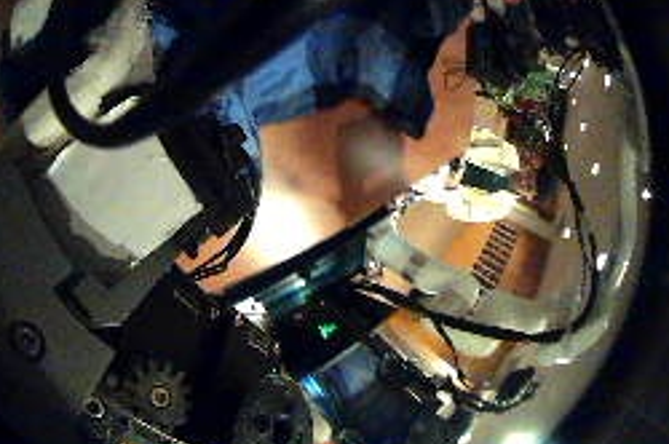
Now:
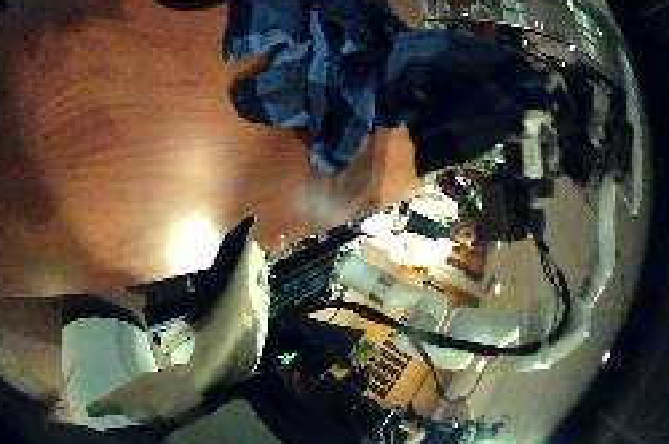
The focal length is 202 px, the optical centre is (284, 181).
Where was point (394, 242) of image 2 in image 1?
[452, 197]
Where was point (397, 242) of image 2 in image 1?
[455, 197]
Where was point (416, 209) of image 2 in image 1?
[472, 161]
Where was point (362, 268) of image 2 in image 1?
[395, 248]
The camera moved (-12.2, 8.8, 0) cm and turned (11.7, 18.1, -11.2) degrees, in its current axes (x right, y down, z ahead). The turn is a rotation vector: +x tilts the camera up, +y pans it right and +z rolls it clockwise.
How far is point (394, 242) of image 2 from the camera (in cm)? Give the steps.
Match in image 1: (452, 197)
Lens distortion: too large to triangulate
Depth ≈ 115.4 cm
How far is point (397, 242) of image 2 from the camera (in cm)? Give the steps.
Match in image 1: (455, 197)
Lens distortion: too large to triangulate
Depth ≈ 114.7 cm
